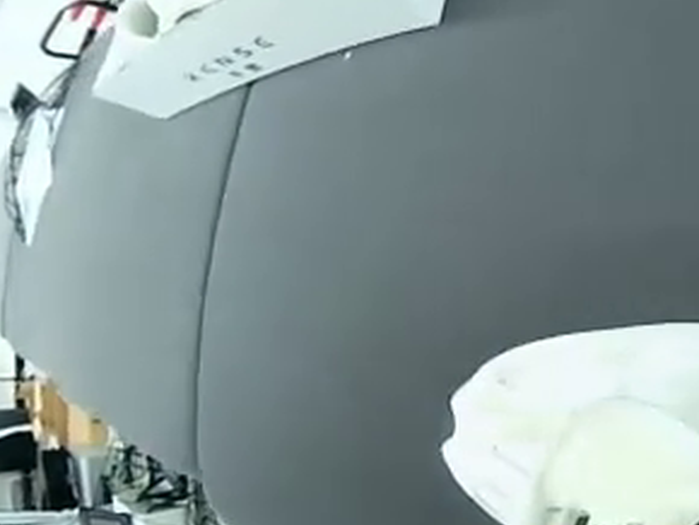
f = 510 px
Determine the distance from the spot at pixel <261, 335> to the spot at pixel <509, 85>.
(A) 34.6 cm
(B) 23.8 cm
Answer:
(B) 23.8 cm
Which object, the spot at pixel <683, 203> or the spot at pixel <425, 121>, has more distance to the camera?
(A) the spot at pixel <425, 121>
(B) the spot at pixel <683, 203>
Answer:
(A) the spot at pixel <425, 121>
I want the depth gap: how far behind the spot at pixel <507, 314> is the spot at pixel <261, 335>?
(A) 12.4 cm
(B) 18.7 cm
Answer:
(A) 12.4 cm
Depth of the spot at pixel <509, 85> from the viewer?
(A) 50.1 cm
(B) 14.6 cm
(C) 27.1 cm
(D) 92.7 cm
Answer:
(C) 27.1 cm
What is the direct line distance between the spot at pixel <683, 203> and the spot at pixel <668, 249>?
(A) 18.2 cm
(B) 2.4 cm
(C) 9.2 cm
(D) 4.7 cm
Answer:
(B) 2.4 cm
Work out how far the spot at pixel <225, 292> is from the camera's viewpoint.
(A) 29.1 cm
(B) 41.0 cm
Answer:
(B) 41.0 cm
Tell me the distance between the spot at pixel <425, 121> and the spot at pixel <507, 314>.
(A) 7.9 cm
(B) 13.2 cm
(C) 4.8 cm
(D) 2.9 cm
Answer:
(B) 13.2 cm
